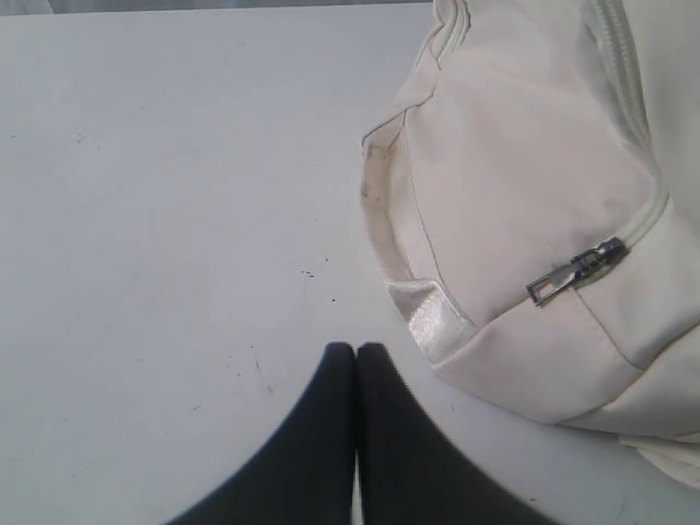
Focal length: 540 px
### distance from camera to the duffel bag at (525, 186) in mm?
252

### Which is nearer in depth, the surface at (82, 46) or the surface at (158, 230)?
surface at (158, 230)

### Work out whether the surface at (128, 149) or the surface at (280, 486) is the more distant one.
surface at (128, 149)

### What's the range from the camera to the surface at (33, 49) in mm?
595

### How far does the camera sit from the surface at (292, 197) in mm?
382

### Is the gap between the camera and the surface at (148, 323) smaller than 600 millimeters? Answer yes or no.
yes

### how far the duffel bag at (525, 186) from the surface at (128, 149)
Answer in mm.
323

